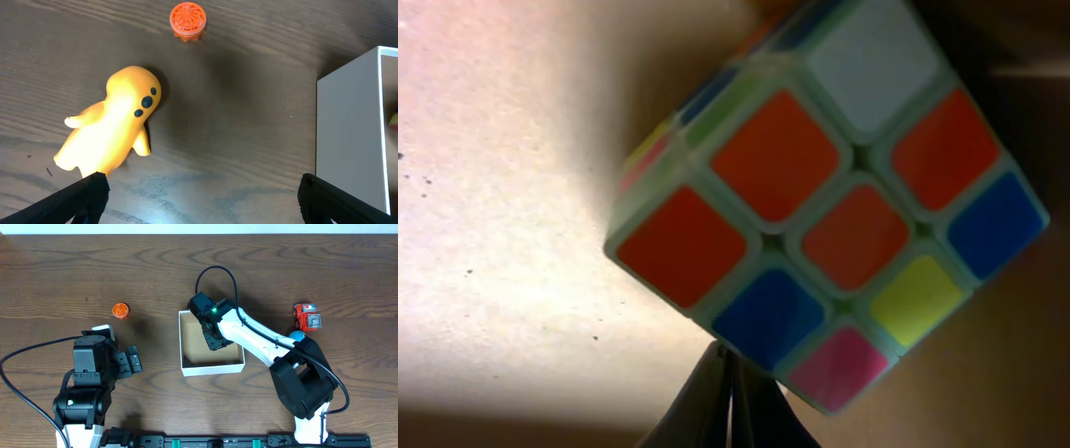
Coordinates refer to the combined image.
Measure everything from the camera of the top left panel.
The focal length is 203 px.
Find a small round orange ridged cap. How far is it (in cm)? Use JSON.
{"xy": [188, 20], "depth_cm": 28.2}
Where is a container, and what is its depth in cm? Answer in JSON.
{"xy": [348, 124], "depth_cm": 22.1}
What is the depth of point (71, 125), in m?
0.190
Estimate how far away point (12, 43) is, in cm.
28.5
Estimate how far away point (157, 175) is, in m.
0.260
